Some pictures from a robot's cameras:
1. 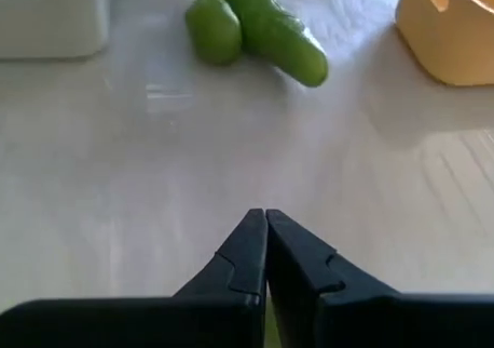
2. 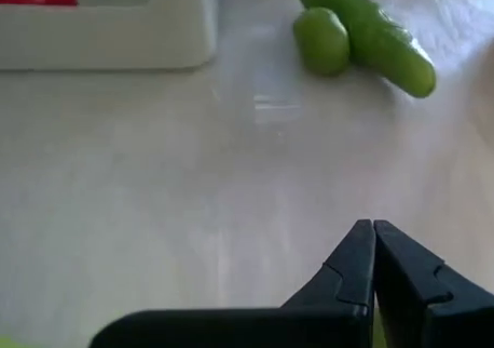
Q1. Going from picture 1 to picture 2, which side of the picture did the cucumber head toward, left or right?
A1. right

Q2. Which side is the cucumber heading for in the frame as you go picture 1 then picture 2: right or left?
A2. right

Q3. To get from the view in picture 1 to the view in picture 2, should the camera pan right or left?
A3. left

